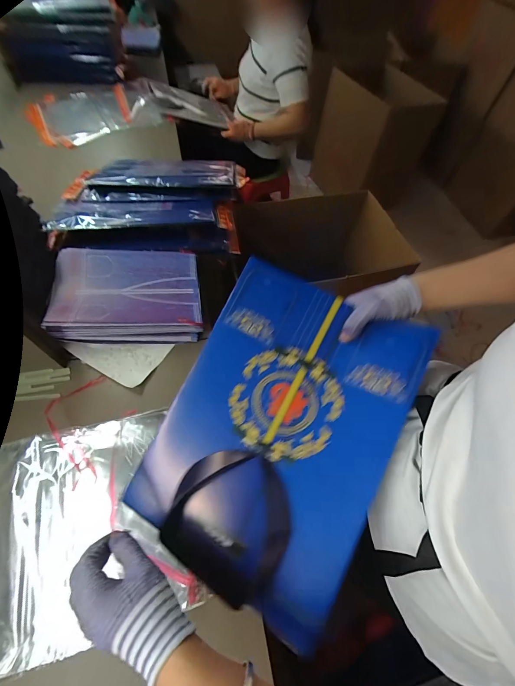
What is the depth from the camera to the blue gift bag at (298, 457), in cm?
37.2
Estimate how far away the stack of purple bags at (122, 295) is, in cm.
62.2
